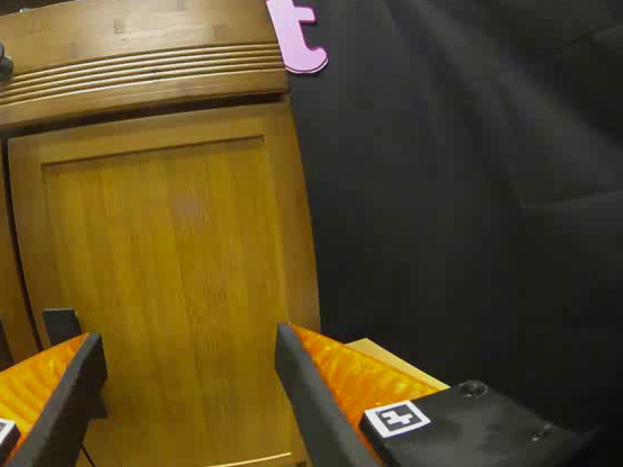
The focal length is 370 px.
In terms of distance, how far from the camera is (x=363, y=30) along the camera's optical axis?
3.594ft

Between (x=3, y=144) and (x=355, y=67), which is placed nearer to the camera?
(x=3, y=144)

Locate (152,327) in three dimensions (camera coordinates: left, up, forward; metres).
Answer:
(0.136, -0.101, 0.294)

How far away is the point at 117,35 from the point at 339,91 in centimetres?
92.5

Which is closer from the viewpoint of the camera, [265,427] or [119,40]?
[119,40]

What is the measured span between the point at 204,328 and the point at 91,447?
0.741 ft

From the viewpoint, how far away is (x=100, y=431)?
11.35 inches

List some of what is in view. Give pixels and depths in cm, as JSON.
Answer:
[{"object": "double-door shoe cabinet", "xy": [71, 218], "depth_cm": 25.4}]

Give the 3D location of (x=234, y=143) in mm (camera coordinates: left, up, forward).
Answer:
(67, 91, 304)

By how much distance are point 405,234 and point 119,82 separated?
1.06m

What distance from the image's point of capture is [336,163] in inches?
42.82

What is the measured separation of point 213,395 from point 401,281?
0.96m

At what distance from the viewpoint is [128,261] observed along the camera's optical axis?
0.28 meters

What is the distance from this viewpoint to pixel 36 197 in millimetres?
238

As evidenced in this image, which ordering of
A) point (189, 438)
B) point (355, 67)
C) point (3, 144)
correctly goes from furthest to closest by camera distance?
point (355, 67) > point (189, 438) > point (3, 144)

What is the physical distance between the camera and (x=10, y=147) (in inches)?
8.69

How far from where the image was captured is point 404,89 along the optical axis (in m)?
1.11

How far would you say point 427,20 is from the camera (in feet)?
3.15
